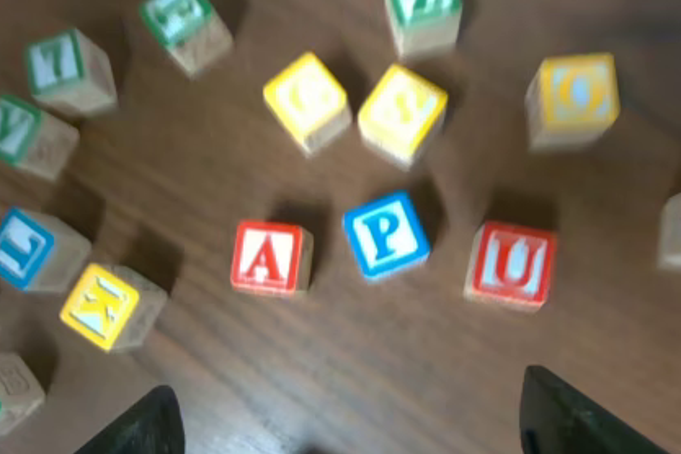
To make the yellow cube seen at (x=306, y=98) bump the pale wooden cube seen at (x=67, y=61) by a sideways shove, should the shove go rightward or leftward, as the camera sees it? leftward
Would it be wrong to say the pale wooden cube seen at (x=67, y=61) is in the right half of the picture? yes
